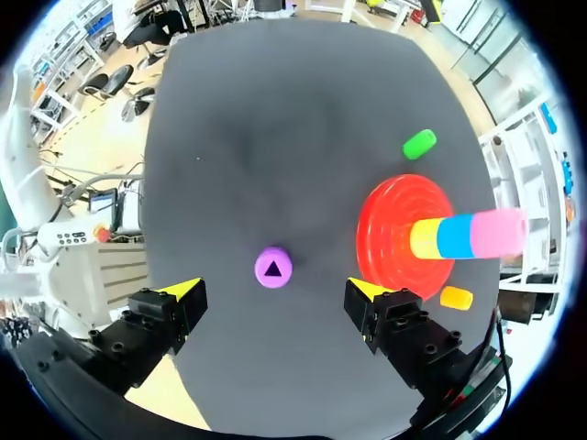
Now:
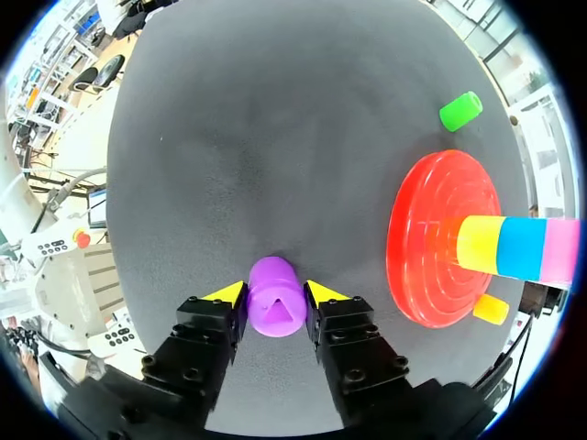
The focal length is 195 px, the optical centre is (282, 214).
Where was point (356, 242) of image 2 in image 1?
[335, 237]
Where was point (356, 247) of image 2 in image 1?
[335, 240]
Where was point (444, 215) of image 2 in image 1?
[397, 219]
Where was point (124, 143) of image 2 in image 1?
[164, 157]
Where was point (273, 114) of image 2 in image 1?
[283, 151]
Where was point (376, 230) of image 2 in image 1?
[349, 230]
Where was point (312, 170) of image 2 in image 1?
[307, 190]
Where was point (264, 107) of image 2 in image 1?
[277, 146]
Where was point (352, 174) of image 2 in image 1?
[333, 193]
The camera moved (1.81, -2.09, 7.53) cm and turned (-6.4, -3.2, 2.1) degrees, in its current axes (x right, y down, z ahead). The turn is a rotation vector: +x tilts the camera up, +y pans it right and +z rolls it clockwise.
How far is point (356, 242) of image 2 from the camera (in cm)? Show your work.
Same point in image 1: (335, 237)
Lens distortion: small
With the camera's turn undone = (335, 237) rotated by (6.4, 3.2, -2.1) degrees = (347, 213)
Disparity in y = 213 - 242 = -29 px
Pixels from centre = 213 - 214 = -1 px
Depth = (focal length × move down - pixels from centre × move ahead) / disparity = (195 × (-2.09) - (-1) × 7.53) / (-29) = (-407.55 - (-7.53)) / (-29) = -400.02 / (-29) = 13.8 cm
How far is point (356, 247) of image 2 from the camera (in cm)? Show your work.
Same point in image 1: (335, 240)
Lens distortion: small
With the camera's turn undone = (335, 240) rotated by (6.4, 3.2, -2.1) degrees = (347, 216)
Disparity in y = 216 - 247 = -31 px
Pixels from centre = 216 - 214 = 2 px
Depth = (focal length × move down - pixels from centre × move ahead) / disparity = (195 × (-2.09) - 2 × 7.53) / (-31) = (-407.55 - 15.06) / (-31) = -422.61 / (-31) = 13.6 cm
